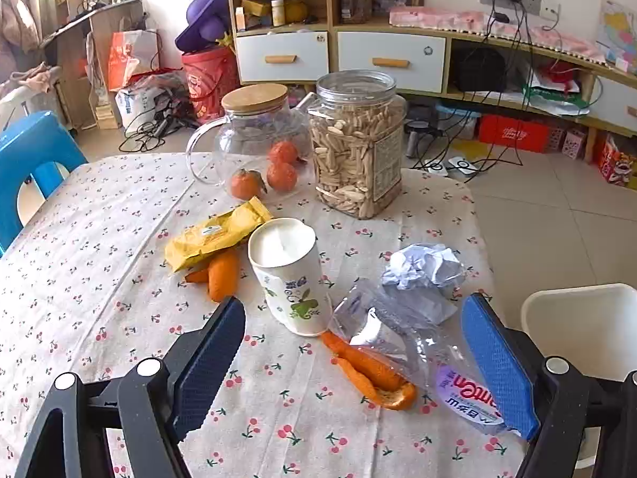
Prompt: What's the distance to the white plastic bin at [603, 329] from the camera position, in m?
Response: 0.370m

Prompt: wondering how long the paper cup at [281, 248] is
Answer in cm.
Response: 10.1cm

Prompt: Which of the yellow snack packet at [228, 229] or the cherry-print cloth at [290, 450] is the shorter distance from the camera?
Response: the cherry-print cloth

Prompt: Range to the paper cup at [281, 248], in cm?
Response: 24.2cm

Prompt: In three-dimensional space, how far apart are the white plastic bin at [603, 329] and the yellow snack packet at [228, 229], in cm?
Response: 54.5cm

